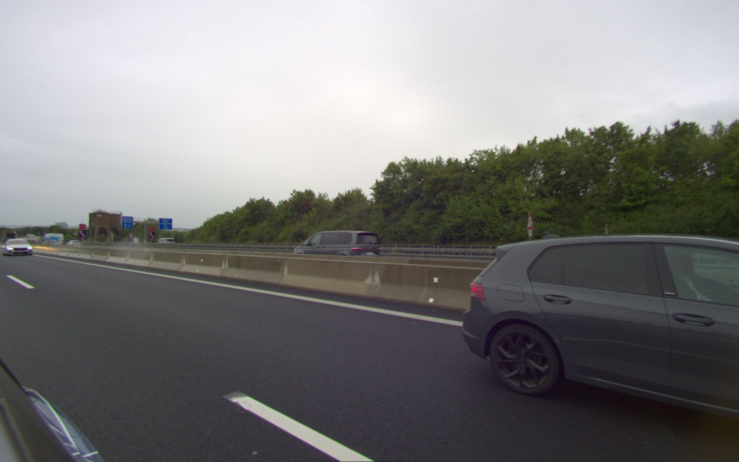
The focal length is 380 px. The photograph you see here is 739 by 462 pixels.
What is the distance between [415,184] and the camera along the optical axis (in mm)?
58131

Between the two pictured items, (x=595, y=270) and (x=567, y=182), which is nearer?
(x=595, y=270)

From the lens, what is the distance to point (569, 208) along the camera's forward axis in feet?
133

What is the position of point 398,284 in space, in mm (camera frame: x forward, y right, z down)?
(8426, 770, 1161)

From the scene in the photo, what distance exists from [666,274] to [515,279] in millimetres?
1118

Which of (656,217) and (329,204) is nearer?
(656,217)

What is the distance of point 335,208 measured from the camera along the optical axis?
74293mm

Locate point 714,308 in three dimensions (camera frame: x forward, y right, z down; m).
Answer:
(2.64, 2.42, 0.53)

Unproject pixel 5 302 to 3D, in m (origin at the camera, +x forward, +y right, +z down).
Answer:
(9.16, -8.55, 1.69)

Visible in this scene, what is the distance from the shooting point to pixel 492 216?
149 feet

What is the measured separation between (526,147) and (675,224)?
22420 millimetres

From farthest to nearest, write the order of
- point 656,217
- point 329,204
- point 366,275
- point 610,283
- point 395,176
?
point 329,204 → point 395,176 → point 656,217 → point 366,275 → point 610,283

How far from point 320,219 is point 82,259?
167ft

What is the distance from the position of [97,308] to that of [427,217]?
47.9 metres

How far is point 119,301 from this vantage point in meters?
9.13

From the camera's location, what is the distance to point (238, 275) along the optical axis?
42.1ft

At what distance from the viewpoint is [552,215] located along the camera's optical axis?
4156 centimetres

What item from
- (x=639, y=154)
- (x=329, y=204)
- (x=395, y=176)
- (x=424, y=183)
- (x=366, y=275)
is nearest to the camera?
(x=366, y=275)

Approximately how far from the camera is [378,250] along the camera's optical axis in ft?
51.8

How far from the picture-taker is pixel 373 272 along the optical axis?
8.99 m

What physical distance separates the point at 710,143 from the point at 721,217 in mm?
9736

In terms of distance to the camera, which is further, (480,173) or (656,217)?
(480,173)

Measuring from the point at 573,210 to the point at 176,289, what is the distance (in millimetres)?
40425
